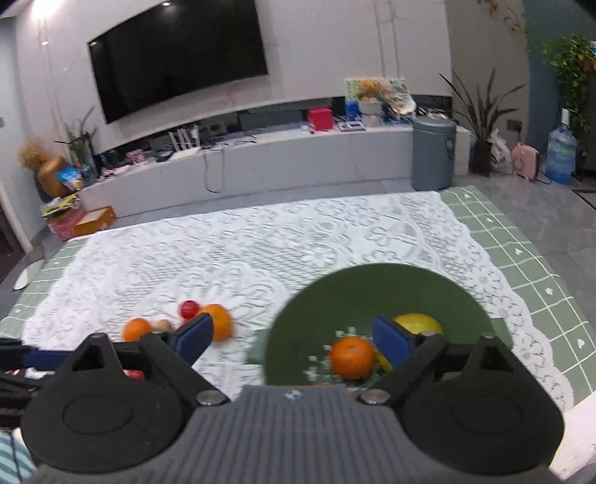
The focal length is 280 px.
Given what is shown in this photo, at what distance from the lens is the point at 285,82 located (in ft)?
4.863

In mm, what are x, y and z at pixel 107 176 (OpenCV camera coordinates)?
(-1391, -555, 1691)

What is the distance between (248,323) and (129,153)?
6.607 feet

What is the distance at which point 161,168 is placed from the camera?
1560 mm

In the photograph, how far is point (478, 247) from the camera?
0.380m

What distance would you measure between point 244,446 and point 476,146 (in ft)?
6.409

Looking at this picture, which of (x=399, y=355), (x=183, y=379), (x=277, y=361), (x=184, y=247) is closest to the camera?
(x=183, y=379)

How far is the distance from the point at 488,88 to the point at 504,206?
28.86 inches

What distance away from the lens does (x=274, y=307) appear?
35.5 centimetres

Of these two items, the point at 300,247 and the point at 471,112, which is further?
the point at 471,112

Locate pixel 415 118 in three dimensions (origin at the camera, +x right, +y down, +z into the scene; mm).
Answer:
(646, -704, 1264)

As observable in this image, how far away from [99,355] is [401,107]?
179.8cm

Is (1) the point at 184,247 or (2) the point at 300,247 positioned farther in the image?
(1) the point at 184,247

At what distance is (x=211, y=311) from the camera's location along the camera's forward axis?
0.312 metres

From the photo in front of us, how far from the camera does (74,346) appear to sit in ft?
1.063

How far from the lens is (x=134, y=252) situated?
1.733ft

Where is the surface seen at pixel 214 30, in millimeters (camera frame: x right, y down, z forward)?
(-459, -1272, 1192)

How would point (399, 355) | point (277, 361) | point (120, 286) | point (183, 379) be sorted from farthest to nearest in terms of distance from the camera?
point (120, 286), point (277, 361), point (399, 355), point (183, 379)

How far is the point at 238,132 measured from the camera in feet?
5.612

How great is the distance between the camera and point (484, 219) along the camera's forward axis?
0.438m

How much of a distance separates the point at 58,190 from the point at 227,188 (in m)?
1.526

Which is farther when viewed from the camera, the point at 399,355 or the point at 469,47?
the point at 469,47

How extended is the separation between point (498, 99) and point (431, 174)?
865 millimetres
